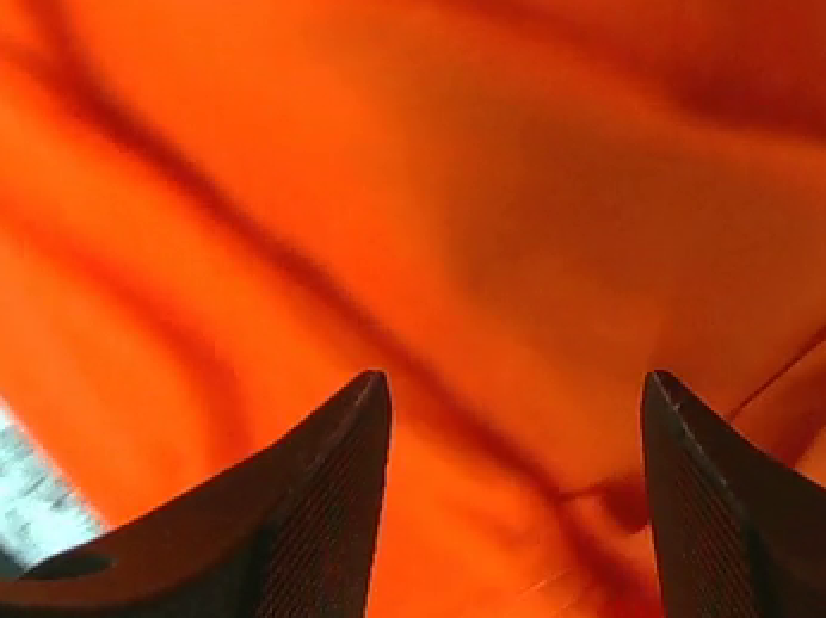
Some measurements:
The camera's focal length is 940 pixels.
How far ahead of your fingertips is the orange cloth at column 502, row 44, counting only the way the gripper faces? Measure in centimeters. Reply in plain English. Along the tool axis, the orange cloth sits beyond the tool tip by 2.9 cm.
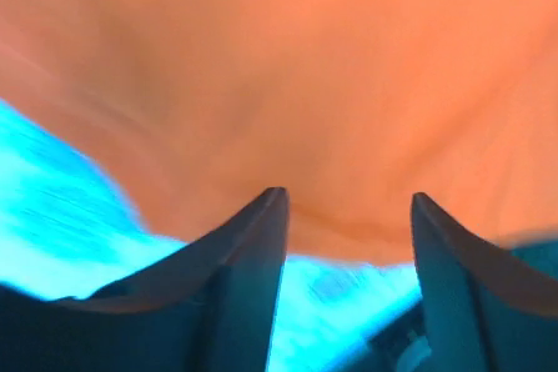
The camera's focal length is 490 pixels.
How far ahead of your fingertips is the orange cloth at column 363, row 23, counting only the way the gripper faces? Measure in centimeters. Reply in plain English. Along the tool axis, the orange cloth sits beyond the tool tip by 9.4 cm.
